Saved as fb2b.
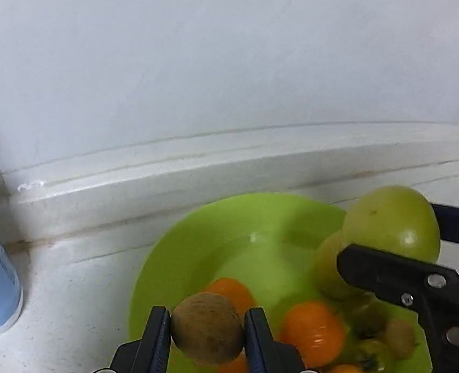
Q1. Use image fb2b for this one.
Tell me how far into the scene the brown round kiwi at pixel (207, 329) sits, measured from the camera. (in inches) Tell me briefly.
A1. I'd estimate 3.9 inches.

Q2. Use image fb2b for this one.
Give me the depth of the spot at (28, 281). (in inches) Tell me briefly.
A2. I'd estimate 8.0 inches.

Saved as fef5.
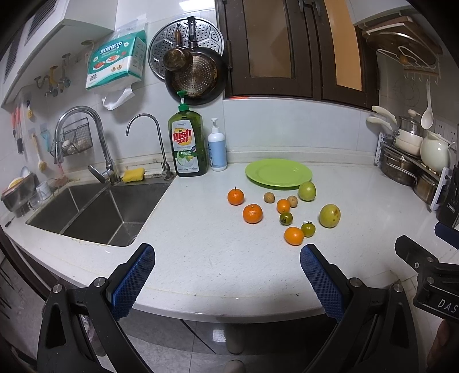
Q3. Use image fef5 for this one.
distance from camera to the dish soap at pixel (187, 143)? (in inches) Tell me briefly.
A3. It's about 21.2 inches away.

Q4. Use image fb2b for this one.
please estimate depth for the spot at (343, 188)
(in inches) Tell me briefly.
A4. Roughly 13.2 inches.

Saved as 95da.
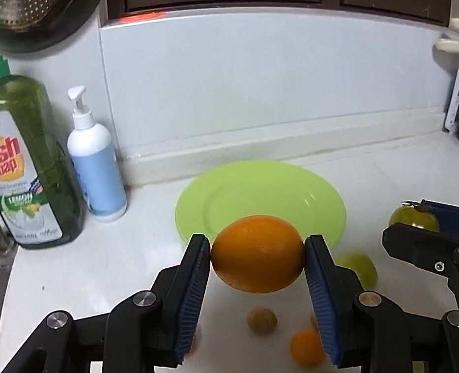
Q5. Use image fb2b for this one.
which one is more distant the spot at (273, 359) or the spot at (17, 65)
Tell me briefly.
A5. It's the spot at (17, 65).

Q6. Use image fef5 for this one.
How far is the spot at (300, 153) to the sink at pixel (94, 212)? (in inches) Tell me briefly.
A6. Around 33.8 inches, point to point.

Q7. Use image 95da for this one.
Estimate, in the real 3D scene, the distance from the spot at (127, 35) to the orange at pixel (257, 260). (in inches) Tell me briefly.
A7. Somewhere around 14.4 inches.

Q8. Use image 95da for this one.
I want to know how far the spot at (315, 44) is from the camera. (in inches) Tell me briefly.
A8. Roughly 16.9 inches.

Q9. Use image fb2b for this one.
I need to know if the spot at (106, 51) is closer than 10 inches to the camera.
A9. Yes.

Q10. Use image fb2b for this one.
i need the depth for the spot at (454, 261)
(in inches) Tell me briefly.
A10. 10.9 inches.

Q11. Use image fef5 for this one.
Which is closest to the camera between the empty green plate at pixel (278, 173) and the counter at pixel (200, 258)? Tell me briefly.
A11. The counter is closer.

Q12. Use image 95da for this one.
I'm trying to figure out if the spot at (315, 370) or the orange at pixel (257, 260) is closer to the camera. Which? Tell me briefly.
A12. The orange at pixel (257, 260) is nearer.

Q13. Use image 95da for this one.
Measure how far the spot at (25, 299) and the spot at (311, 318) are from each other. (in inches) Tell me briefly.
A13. Around 12.9 inches.

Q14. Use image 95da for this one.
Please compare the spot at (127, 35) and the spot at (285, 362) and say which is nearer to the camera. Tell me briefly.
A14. It looks like the spot at (285, 362) is nearer.

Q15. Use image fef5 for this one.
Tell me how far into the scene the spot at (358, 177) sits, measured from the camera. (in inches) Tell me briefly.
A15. 20.8 inches, roughly.

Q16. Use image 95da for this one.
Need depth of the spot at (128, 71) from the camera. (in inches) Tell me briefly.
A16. Roughly 15.1 inches from the viewpoint.

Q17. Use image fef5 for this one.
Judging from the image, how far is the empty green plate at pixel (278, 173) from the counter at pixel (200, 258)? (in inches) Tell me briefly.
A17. I get 15.8 inches.

